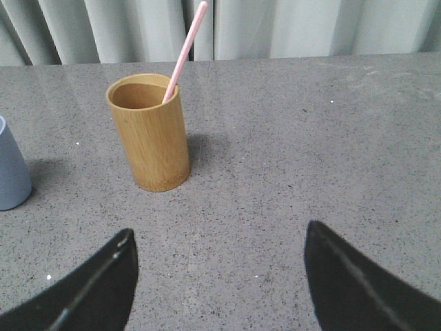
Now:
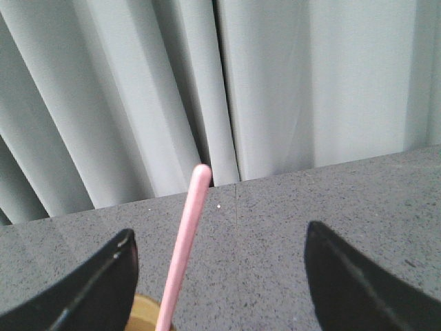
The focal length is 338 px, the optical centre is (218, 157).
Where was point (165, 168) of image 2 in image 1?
[159, 39]
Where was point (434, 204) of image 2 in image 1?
[332, 86]
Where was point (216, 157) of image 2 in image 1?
[198, 35]
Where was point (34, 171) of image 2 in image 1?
[57, 23]
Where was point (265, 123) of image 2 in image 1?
[238, 16]
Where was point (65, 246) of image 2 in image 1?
[82, 82]
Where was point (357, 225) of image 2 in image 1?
[283, 92]
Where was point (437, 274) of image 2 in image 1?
[317, 117]
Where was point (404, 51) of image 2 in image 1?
out of view
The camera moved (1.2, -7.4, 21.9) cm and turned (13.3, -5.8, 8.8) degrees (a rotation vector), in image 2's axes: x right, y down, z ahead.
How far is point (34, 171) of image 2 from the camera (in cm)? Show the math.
Same point in image 1: (57, 23)
Lens distortion: small
Corrected for the turn = (57, 23) rotated by (-13.3, 5.8, -8.8) degrees = (93, 132)
Parallax in x = 93 - 34 = 59 px
Pixels from centre = 93 - 218 = -125 px
Depth = (focal length · move right - pixels from centre · move ahead) / parallax = (338 · 1.2 - (-125) · 21.9) / 59 = (405.6 - (-2737.5)) / 59 = 3143.1 / 59 = 53.3 cm
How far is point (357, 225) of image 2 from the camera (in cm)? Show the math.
Same point in image 1: (283, 92)
Lens distortion: small
Corrected for the turn = (283, 92) rotated by (-13.3, 5.8, -8.8) degrees = (313, 159)
Parallax in y = 159 - 225 = -66 px
Pixels from centre = 159 - 157 = 2 px
Depth = (focal length · move down - pixels from centre · move ahead) / parallax = (338 · (-7.4) - 2 · 21.9) / (-66) = (-2501.2 - 43.8) / (-66) = -2545 / (-66) = 38.6 cm
